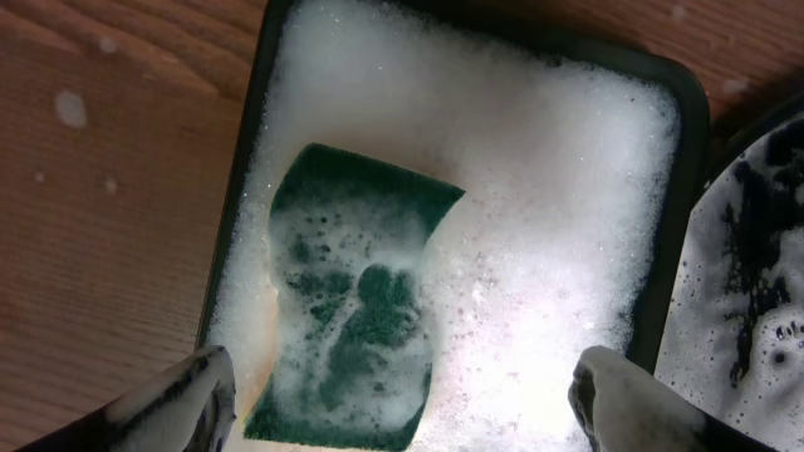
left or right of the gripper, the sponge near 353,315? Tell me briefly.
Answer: To reach the sponge near 353,315, the hand has to go left.
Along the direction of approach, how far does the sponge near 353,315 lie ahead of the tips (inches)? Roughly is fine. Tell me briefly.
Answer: To be level with the sponge near 353,315, the gripper must still advance 2 inches.
